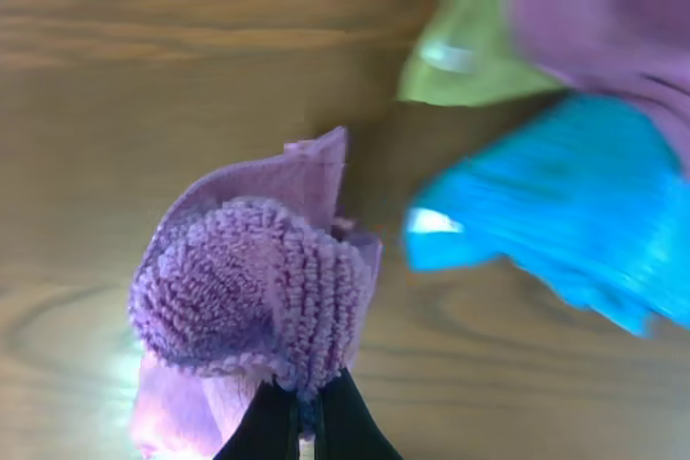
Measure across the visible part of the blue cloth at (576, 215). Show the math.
Actual size ≈ 13.9 cm
Endpoints: (554, 292), (611, 98)
Size in the image = √((611 − 554)² + (292 − 98)²) = 202 px
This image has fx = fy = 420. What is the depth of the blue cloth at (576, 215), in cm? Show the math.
Distance = focal length × actual size ÷ size in the image = 420 × 13.9 ÷ 202 = 28.9 cm
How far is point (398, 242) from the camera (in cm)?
31.5
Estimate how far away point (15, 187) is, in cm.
33.7
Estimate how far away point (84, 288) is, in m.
0.333
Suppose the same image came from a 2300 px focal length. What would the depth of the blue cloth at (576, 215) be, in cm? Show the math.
Distance = focal length × actual size ÷ size in the image = 2300 × 13.9 ÷ 202 = 158.3 cm
